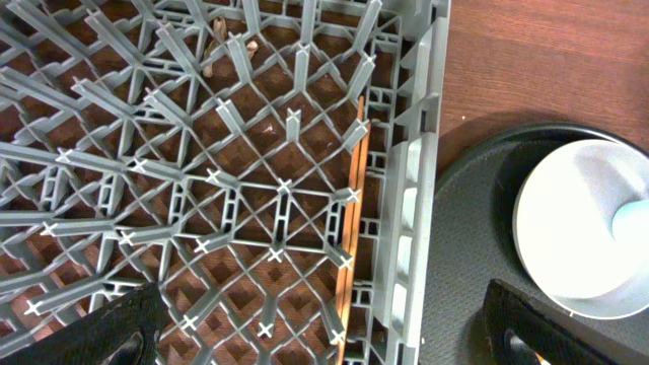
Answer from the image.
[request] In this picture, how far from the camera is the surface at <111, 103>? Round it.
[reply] 28 cm from the camera.
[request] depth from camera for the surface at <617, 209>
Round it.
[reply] Approximately 37 cm.
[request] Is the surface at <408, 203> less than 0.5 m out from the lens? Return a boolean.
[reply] true
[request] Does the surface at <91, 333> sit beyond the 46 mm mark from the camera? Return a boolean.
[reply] true
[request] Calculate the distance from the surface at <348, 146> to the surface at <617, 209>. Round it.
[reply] Approximately 32 cm.
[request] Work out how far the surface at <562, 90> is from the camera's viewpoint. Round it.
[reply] 38 cm from the camera.
